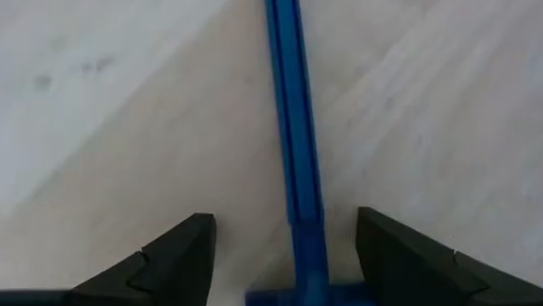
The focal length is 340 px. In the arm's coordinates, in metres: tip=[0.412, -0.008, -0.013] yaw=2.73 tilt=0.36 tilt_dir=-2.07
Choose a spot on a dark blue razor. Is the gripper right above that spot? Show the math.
Dark blue razor: pixel (296, 147)
Going straight down, the gripper lands at: (283, 219)
Error right in the picture ≈ 0.003 m
Error up in the picture ≈ 0.023 m
Picture right, in the arm's axes = (cos(yaw), sin(yaw)) = (cos(2.73), sin(2.73)) = (-0.916, 0.400)
Picture up, in the arm's axes = (-sin(yaw), cos(yaw)) = (-0.400, -0.916)
Move = error right × picture right + error up × picture up = 0.003 × (-0.916, 0.400) + 0.023 × (-0.400, -0.916) = (-0.012, -0.020) m
New position = tip + move = (0.412, -0.008) + (-0.012, -0.020) = (0.400, -0.028) m
Distance to move = √((-0.012)² + (-0.020)²) = 0.023 m
Lined up (within 0.02 m)? 0.023 ≥ 0.02, so no
